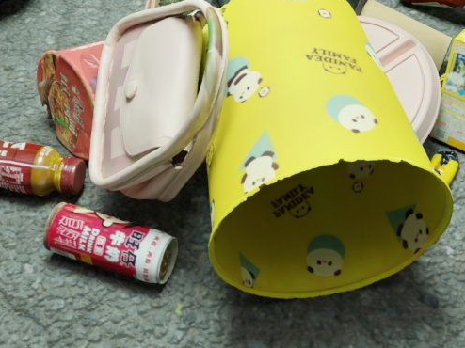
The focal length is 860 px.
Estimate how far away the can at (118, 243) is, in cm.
90.1
